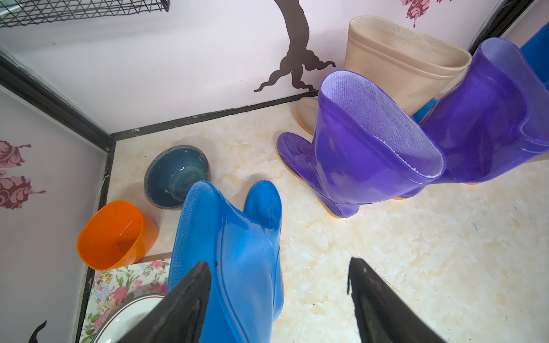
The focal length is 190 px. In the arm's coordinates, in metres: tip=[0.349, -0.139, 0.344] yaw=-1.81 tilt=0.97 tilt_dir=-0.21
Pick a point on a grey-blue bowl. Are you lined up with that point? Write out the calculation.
Grey-blue bowl: at (180, 167)
Spot straight below the gripper: (284, 276)
Offset right in the picture ≈ -0.249 m
Offset up in the picture ≈ 0.219 m
Picture right, in the arm's axes = (cos(yaw), sin(yaw)) = (cos(-1.81), sin(-1.81)) = (-0.237, -0.972)
Picture up, in the arm's axes = (-sin(yaw), cos(yaw)) = (0.972, -0.237)
Move = offset right · picture right + offset up · picture up = -0.249 · (-0.237, -0.972) + 0.219 · (0.972, -0.237) = (0.272, 0.190) m
Goal = tip + move = (0.349, -0.139) + (0.272, 0.190) = (0.621, 0.051) m
Distance to move = √(0.272² + 0.190²) = 0.332 m
Lined up (within 0.02 m)? 0.332 ≥ 0.02, so no
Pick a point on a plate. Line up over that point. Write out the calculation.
Plate: at (132, 312)
Spot straight below the gripper: (284, 276)
Offset right in the picture ≈ -0.282 m
Offset up in the picture ≈ -0.055 m
Picture right, in the arm's axes = (cos(yaw), sin(yaw)) = (cos(-1.81), sin(-1.81)) = (-0.237, -0.972)
Picture up, in the arm's axes = (-sin(yaw), cos(yaw)) = (0.972, -0.237)
Move = offset right · picture right + offset up · picture up = -0.282 · (-0.237, -0.972) + (-0.055) · (0.972, -0.237) = (0.013, 0.287) m
Goal = tip + move = (0.349, -0.139) + (0.013, 0.287) = (0.362, 0.148) m
Distance to move = √(0.013² + 0.287²) = 0.287 m
Lined up to begin with (within 0.02 m)? 0.287 ≥ 0.02, so no
